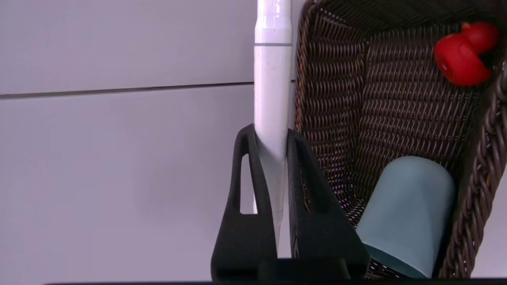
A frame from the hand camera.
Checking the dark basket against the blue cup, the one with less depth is the blue cup.
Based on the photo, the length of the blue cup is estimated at 0.116 meters.
